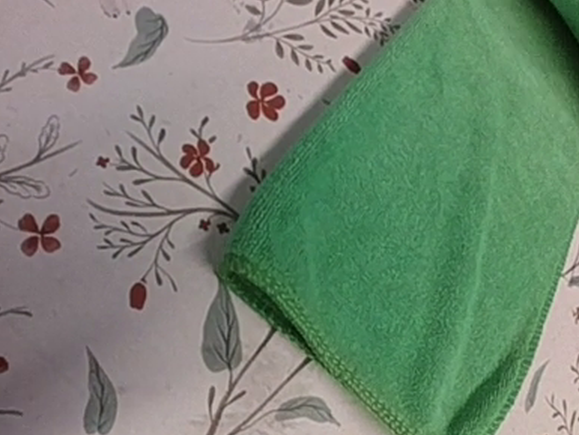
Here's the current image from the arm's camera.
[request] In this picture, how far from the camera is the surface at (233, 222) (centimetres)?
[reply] The surface at (233, 222) has a depth from the camera of 17.3 cm.
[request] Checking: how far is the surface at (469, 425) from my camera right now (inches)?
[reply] The z-distance from the camera to the surface at (469, 425) is 7.5 in.
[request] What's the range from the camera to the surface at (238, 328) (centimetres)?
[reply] The camera is separated from the surface at (238, 328) by 16.7 cm.
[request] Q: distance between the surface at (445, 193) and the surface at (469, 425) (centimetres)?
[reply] The surface at (445, 193) and the surface at (469, 425) are 9.9 cm apart.
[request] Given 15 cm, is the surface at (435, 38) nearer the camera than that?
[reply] no
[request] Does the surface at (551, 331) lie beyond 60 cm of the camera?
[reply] no
